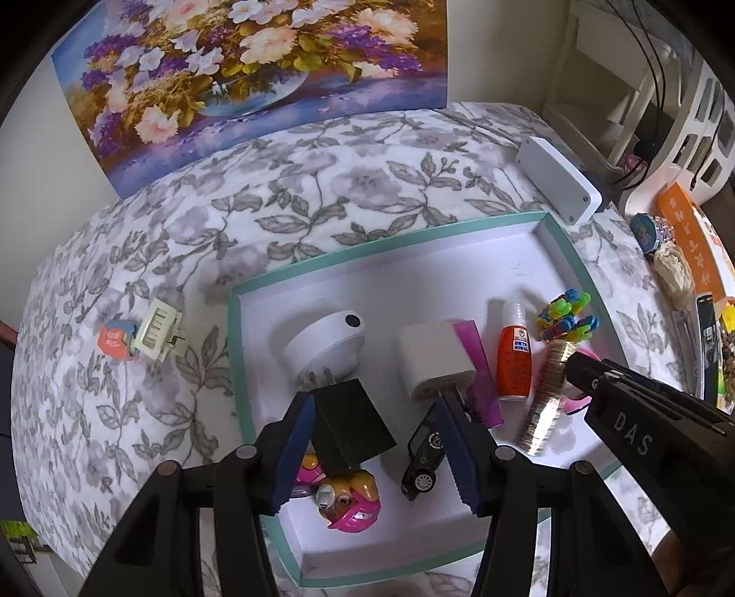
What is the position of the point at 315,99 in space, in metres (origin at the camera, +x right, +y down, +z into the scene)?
(-0.079, -0.311, 0.298)

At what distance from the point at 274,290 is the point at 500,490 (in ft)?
0.679

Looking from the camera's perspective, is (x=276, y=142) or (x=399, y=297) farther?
(x=276, y=142)

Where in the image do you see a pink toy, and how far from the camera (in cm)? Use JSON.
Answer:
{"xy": [359, 506], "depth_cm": 13.6}

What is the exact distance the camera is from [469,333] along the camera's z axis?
0.635 feet

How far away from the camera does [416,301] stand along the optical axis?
21.6 centimetres

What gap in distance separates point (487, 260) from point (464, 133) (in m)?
0.215

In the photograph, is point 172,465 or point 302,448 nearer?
point 172,465

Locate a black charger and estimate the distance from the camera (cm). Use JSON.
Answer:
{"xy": [352, 425], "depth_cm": 15.3}

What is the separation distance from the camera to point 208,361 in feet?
0.694

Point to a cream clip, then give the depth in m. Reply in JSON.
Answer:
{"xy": [156, 333], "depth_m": 0.199}

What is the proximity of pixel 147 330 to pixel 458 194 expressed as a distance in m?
0.329

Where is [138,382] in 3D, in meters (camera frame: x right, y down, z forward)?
(-0.234, 0.060, 0.207)

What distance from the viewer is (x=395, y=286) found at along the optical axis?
8.71 inches

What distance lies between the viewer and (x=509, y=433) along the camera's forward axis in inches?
6.91

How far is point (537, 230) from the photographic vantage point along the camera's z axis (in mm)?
232

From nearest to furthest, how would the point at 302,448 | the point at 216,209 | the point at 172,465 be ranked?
the point at 172,465
the point at 302,448
the point at 216,209

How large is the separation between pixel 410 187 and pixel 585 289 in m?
0.196

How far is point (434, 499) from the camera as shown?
0.537ft

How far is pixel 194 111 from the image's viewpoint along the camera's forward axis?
0.846 ft
